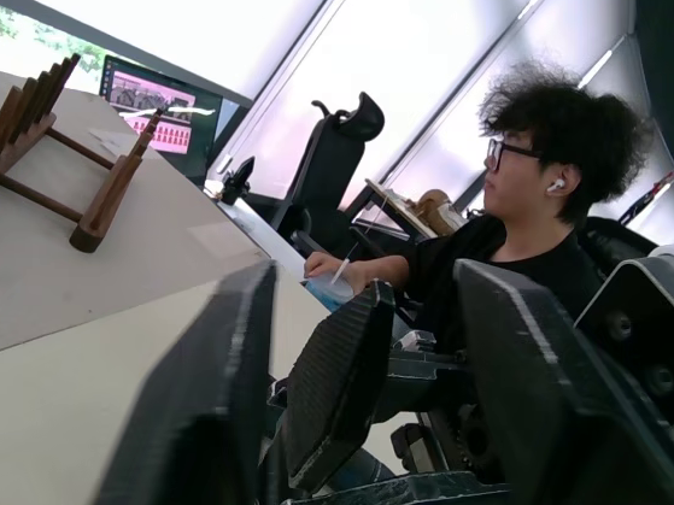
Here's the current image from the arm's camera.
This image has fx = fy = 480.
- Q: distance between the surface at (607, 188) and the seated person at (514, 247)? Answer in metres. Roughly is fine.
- Roughly 0.18 metres.
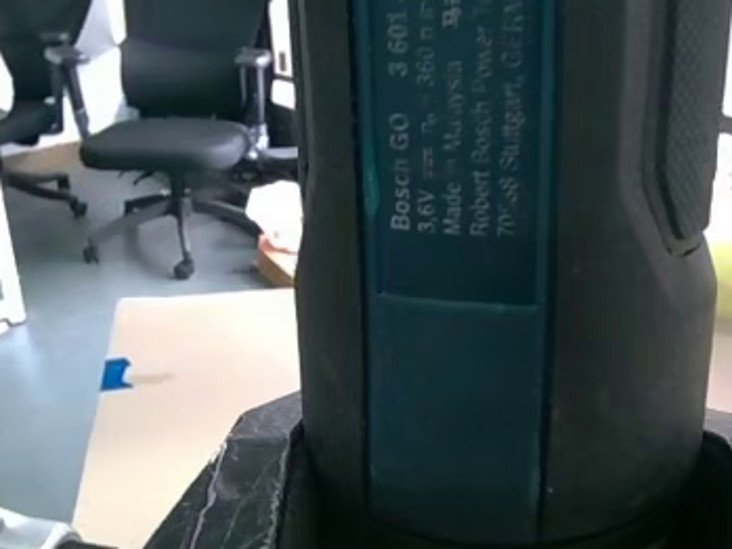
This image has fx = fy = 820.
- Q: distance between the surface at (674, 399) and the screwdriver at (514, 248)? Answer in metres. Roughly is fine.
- Roughly 0.02 metres.
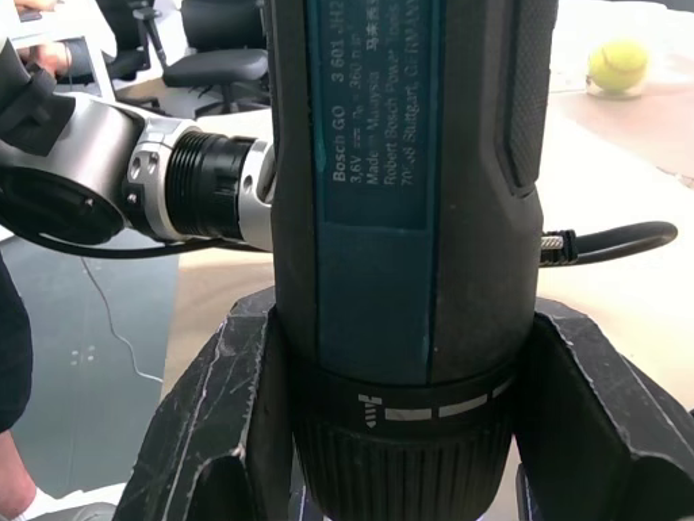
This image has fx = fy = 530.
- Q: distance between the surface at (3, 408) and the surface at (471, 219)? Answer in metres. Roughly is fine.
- Roughly 0.91 metres.
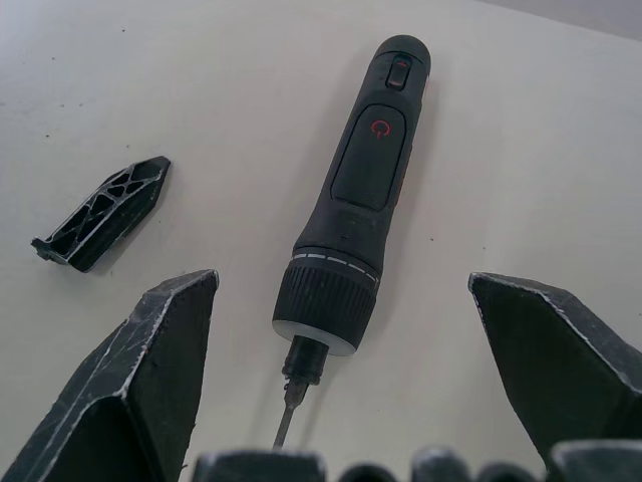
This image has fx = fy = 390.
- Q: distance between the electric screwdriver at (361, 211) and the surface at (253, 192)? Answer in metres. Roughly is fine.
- Roughly 0.06 metres.
